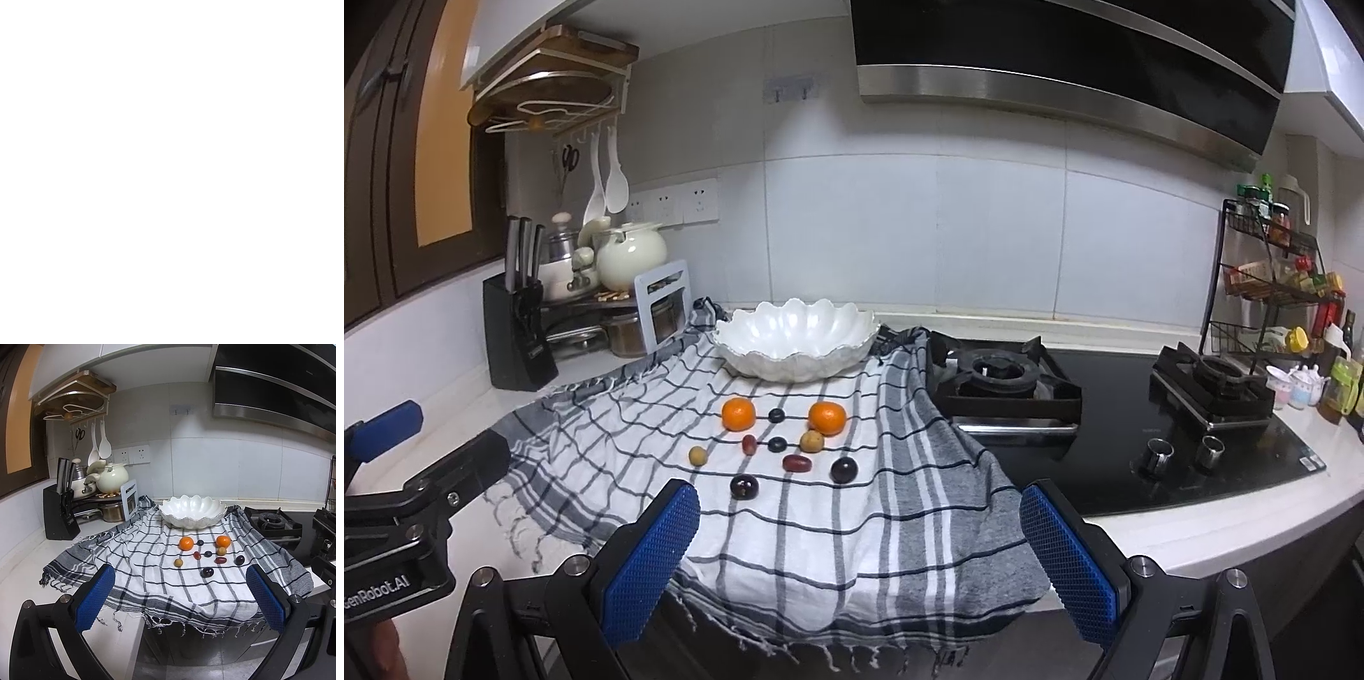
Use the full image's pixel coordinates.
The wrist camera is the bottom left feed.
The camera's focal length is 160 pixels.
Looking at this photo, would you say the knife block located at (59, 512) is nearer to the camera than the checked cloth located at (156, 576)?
Nope.
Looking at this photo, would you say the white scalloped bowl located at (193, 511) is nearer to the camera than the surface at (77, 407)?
Nope.
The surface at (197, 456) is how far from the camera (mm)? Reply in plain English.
Along the camera's viewing axis, the surface at (197, 456) is 730 mm out.
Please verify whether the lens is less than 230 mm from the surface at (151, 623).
Nope.
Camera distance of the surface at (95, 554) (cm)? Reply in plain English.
From the lens, the surface at (95, 554) is about 47.2 cm away.
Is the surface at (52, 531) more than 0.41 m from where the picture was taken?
Yep.
